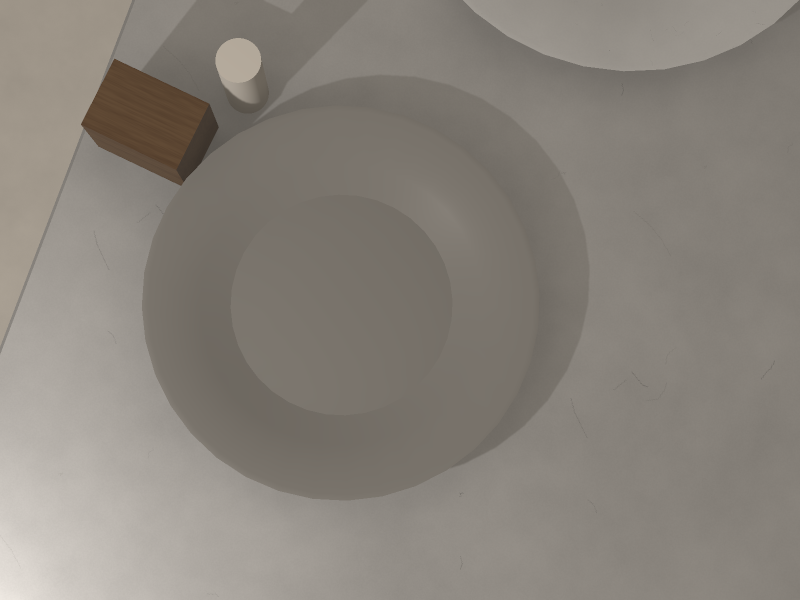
Where along the depth axis is the point at <556, 34>, counting from the camera? Report lengths in m. Digits only. 0.838
Where along the depth axis is the cylinder located at <242, 75>, counting from the camera? Report lengths in m. Digits only. 0.777
Where along the depth axis is the plate located at <340, 303>, counting from the camera? Report lengths in m. Digits only. 0.831
Where along the depth axis is the block located at <150, 123>, counting from the camera? Report lengths in m. Digits only. 0.787
